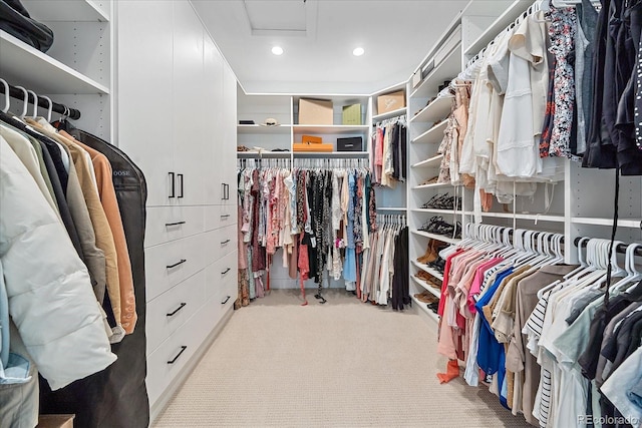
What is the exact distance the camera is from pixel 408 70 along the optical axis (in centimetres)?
322

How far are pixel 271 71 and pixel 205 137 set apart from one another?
172cm

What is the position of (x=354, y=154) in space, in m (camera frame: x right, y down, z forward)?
(0.39, -0.69, 3.22)

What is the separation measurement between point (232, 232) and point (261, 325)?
873 mm

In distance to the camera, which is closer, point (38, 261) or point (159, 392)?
point (38, 261)

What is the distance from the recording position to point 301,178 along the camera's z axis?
2863mm

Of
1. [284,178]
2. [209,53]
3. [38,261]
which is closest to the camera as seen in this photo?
[38,261]

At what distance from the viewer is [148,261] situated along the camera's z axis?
4.14 ft

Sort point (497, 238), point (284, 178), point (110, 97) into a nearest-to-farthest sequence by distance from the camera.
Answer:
point (110, 97) < point (497, 238) < point (284, 178)

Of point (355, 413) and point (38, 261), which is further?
point (355, 413)

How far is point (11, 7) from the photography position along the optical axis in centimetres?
78

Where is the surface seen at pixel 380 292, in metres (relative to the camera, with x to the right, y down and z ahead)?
(0.61, 0.79, 2.81)

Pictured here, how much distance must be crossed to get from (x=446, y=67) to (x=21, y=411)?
2812 mm

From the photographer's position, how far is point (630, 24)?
0.80m

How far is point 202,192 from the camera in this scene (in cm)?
187

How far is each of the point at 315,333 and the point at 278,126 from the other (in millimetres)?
2197

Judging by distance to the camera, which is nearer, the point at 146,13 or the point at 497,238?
the point at 146,13

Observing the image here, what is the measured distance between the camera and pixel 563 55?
1045 millimetres

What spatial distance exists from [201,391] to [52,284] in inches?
52.5

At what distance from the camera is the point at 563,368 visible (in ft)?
2.95

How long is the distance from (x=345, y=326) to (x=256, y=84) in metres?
2.96

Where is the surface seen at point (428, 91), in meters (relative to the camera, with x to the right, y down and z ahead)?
(1.03, -1.17, 2.64)

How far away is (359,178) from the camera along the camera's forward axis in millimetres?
2908
